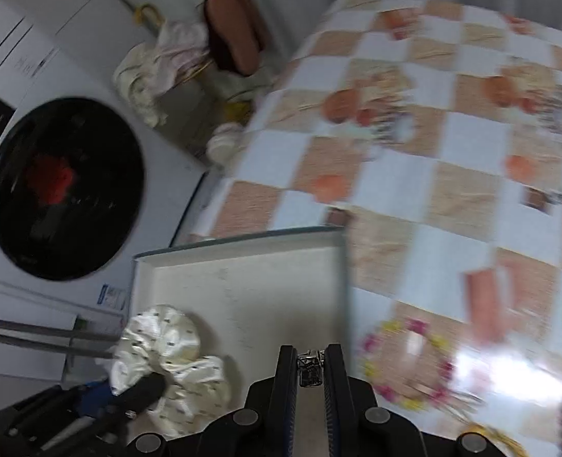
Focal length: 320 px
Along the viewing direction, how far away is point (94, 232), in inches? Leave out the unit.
31.0
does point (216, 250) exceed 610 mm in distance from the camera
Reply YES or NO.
NO
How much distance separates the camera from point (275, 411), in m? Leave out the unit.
0.074
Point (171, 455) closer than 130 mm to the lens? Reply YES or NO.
YES
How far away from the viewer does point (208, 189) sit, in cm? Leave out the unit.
113.4
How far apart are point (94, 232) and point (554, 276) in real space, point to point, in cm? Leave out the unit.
95.9
